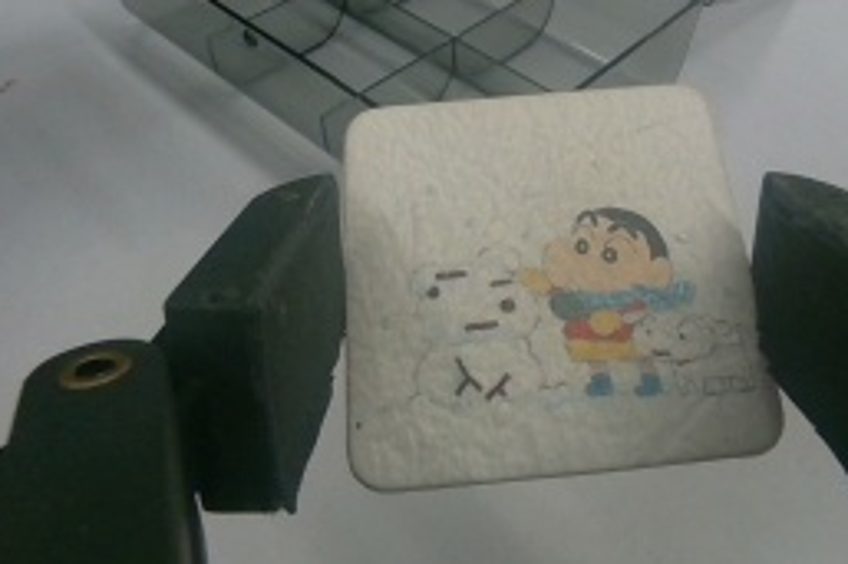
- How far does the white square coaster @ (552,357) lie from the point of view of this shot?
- About 8.5 centimetres
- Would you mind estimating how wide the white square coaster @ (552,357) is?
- About 5.0 centimetres
